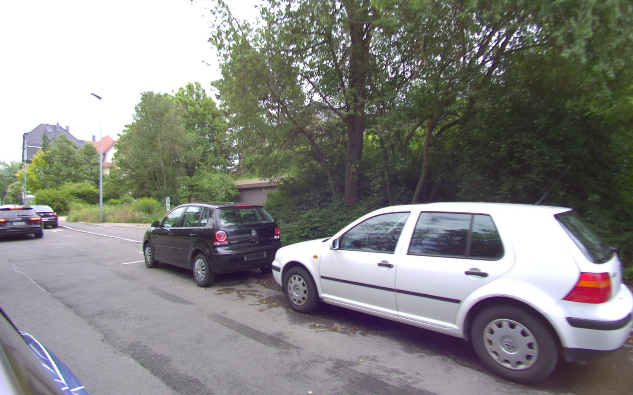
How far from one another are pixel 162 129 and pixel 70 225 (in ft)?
29.3

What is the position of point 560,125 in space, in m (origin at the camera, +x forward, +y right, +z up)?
(5.24, 3.97, 1.10)

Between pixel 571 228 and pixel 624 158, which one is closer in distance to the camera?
pixel 571 228

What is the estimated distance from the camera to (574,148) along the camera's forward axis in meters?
5.25

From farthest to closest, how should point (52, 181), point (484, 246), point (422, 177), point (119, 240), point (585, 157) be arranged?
1. point (52, 181)
2. point (119, 240)
3. point (422, 177)
4. point (585, 157)
5. point (484, 246)

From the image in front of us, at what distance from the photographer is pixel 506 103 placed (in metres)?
5.77

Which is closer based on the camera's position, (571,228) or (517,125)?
(571,228)

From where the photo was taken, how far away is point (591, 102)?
507 centimetres

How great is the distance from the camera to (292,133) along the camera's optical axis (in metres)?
11.1

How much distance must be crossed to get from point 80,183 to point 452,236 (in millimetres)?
47983

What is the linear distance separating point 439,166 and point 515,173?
2.11 metres

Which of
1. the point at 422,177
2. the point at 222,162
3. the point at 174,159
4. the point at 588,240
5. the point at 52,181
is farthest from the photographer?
the point at 52,181

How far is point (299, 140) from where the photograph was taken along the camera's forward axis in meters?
10.2

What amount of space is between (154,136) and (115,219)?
8153 millimetres

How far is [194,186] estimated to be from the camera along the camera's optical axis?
2588 centimetres

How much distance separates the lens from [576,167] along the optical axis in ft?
17.5

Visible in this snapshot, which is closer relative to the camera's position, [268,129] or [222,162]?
[268,129]

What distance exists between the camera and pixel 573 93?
561cm

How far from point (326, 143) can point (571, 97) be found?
749 cm

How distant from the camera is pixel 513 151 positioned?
19.5ft

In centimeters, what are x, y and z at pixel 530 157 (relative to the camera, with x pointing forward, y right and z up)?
(594, 396, 69)

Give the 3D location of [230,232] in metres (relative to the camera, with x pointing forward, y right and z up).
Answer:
(5.55, -1.37, -0.60)

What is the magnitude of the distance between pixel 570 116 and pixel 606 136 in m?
1.62
